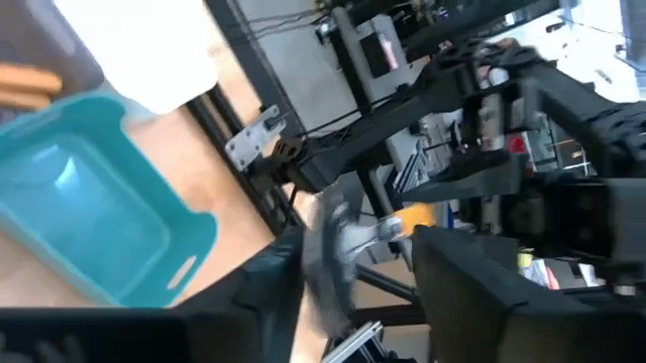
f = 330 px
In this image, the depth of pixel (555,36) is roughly 374.2 cm.
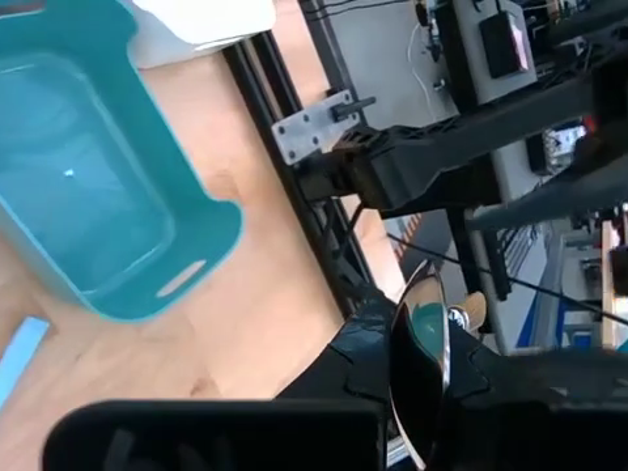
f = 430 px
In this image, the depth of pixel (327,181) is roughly 49.8 cm.
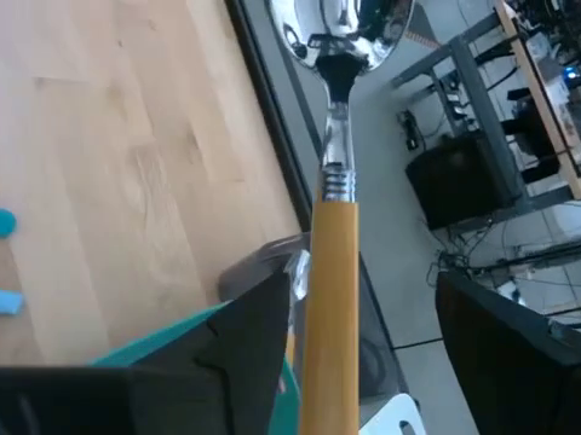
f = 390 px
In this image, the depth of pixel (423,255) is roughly 235.3 cm.
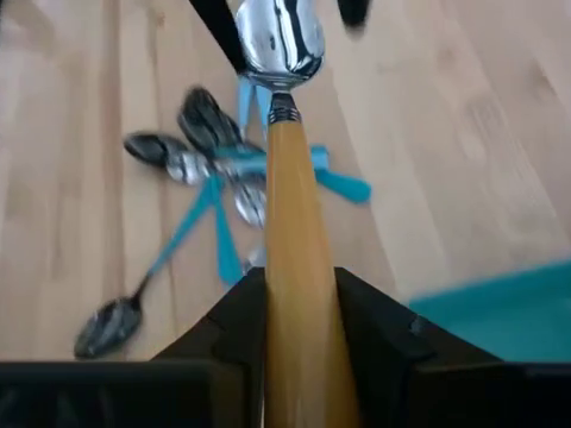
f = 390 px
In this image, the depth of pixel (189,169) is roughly 37.2 cm.
